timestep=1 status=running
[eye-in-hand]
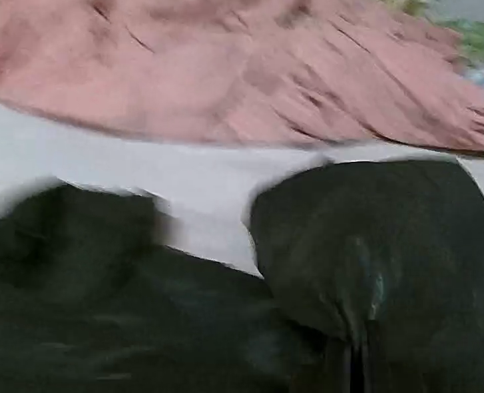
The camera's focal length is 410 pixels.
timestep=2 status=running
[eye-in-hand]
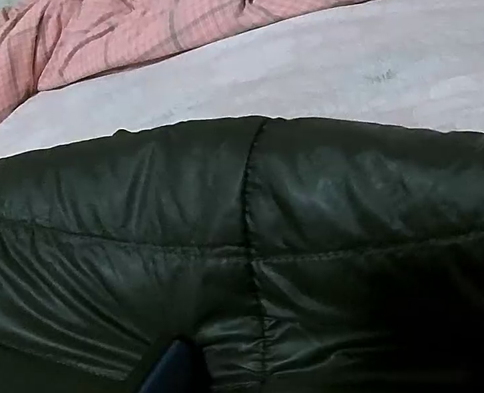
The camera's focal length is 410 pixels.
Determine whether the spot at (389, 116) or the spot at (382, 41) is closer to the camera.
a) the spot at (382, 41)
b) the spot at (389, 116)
b
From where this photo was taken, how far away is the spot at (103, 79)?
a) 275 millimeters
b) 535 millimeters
b
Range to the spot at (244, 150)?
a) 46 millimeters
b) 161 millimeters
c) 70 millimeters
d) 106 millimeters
d
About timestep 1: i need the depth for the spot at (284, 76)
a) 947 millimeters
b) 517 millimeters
b
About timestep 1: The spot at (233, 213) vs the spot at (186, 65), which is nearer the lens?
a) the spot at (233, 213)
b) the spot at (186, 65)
a
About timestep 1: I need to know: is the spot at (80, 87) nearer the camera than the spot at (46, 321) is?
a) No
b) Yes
a
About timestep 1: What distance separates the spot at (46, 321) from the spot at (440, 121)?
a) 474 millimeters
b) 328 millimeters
a
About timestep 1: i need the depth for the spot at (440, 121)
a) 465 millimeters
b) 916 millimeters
a
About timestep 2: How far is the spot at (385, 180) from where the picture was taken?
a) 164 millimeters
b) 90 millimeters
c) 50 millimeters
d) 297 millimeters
b
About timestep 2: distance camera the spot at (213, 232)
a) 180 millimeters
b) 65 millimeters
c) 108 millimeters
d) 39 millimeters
c
